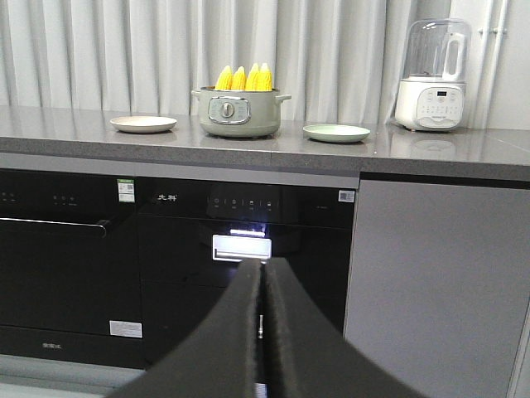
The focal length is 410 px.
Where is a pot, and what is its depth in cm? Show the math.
Position in the image: (228, 112)
Edges: (199, 110), (280, 113)
Size in the image = √((280 − 199)² + (113 − 110)²) = 81 px
Actual size ≈ 23.6 cm
Depth = focal length × actual size / size in the image = 410 × 23.6 / 81 = 119.5 cm
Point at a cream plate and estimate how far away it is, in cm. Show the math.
Position in the image: (352, 136)
Edges: (306, 133), (368, 133)
Size in the image = 368 − 306 = 62 px
Actual size ≈ 17.5 cm
Depth = focal length × actual size / size in the image = 410 × 17.5 / 62 = 115.7 cm
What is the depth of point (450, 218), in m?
1.036
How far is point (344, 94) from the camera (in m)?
1.602
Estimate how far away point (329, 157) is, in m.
1.018
